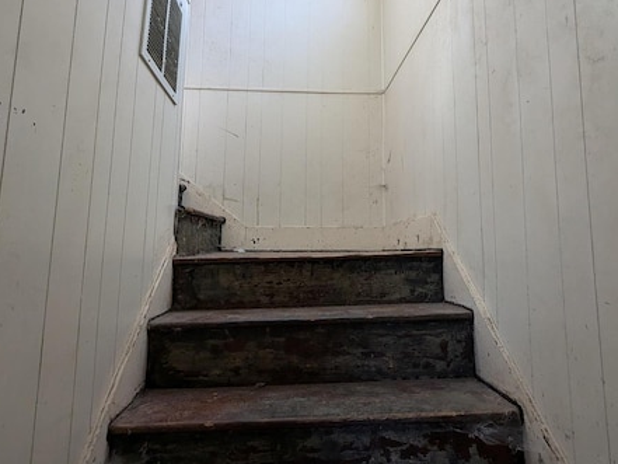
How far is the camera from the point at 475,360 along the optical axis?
1.26 meters

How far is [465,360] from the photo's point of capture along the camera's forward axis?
127 cm

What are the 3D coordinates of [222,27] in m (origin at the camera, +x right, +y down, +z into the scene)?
(-0.54, -1.27, 2.51)

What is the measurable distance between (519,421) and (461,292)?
0.44 meters

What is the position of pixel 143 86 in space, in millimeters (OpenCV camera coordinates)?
(-468, -415, 1159)

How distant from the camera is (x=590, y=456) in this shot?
83 centimetres

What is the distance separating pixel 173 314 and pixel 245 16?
2.00 m

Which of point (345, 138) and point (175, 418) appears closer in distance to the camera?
point (175, 418)

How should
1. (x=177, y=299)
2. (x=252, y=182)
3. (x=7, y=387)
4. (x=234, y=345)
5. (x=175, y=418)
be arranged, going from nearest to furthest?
(x=7, y=387) < (x=175, y=418) < (x=234, y=345) < (x=177, y=299) < (x=252, y=182)

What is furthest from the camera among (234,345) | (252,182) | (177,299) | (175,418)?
(252,182)

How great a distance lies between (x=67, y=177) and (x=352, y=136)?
1992mm

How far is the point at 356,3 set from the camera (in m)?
2.60

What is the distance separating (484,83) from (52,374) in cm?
128

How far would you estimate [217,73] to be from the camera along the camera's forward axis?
2497 millimetres

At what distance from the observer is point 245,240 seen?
2.48 metres

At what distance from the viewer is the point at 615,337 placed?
76 centimetres

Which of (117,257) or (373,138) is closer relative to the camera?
(117,257)

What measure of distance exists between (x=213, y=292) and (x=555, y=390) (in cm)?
103

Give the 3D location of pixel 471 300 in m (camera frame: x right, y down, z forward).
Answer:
(0.49, 0.20, 1.31)

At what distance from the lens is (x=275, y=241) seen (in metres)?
2.50

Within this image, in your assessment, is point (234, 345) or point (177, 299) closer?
point (234, 345)

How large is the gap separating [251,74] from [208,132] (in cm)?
45

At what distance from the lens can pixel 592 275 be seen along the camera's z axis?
2.65ft
